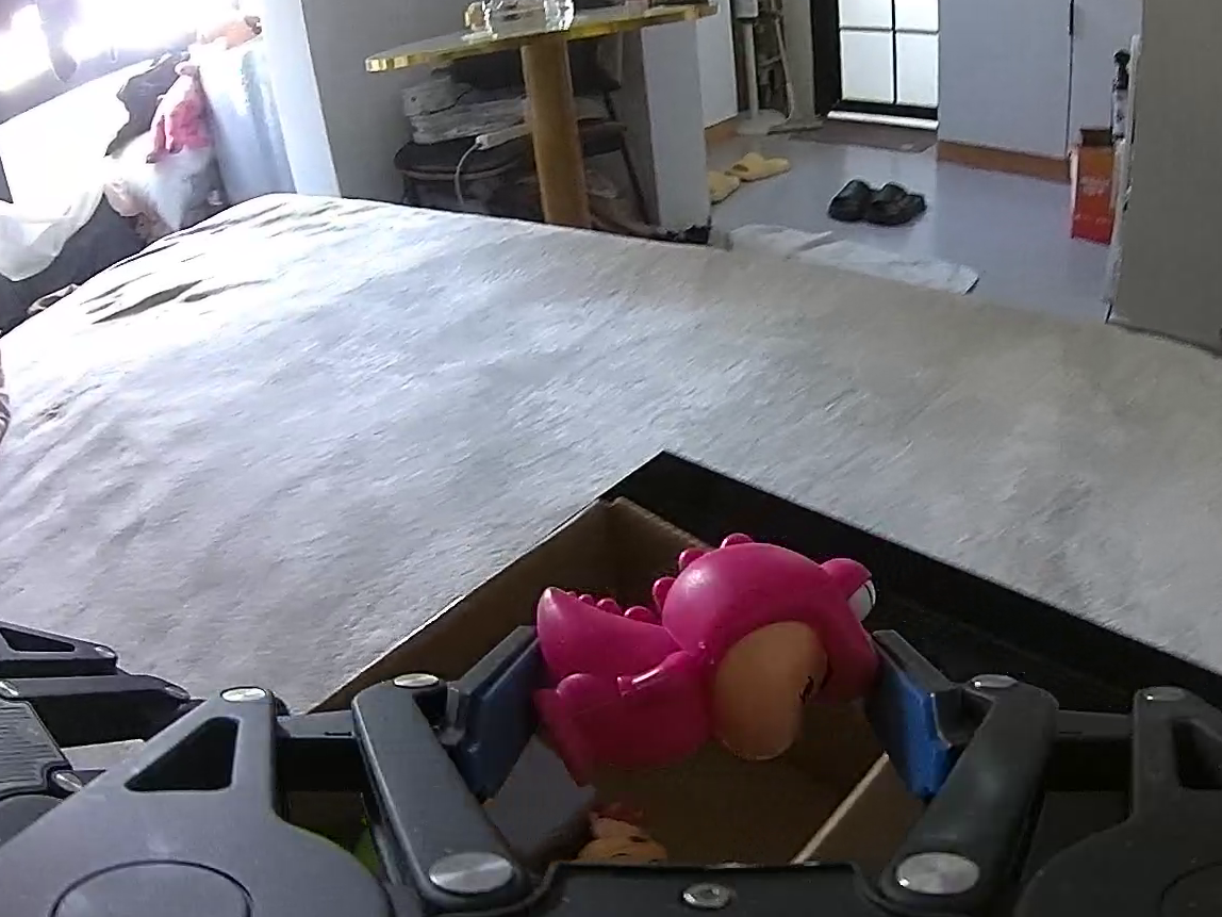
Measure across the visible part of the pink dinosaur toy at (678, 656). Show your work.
Actual span ≈ 4.9 cm
Edges: (550, 673), (866, 632)
Span in the image = sqrt((866 - 550)^2 + (673 - 632)^2) = 319 px
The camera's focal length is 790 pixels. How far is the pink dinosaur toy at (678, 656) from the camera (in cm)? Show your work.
Distance from the camera = focal length * actual span / span in the image = 790 * 4.9 / 319 = 12.1 cm
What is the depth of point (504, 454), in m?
0.517
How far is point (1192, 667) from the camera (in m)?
0.276
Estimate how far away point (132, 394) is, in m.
0.670
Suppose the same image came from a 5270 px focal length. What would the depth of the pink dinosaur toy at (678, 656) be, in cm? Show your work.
Distance from the camera = focal length * actual span / span in the image = 5270 * 4.9 / 319 = 80.9 cm
